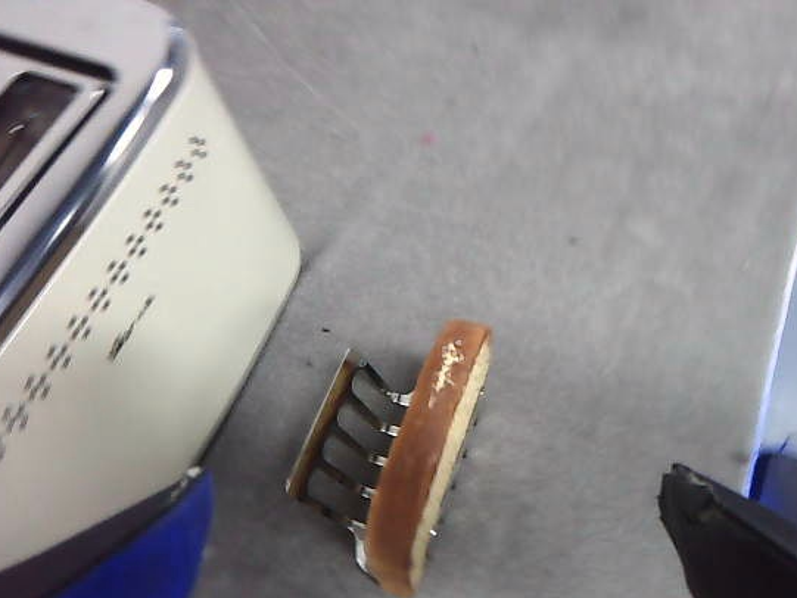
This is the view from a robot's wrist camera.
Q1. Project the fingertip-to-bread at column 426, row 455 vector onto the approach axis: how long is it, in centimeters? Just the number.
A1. 10.3

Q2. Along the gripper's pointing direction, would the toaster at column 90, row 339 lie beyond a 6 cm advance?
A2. Yep

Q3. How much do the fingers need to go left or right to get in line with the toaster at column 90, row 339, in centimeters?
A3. 14.4 to the left

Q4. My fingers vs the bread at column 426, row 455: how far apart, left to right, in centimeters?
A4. 0.5 to the left

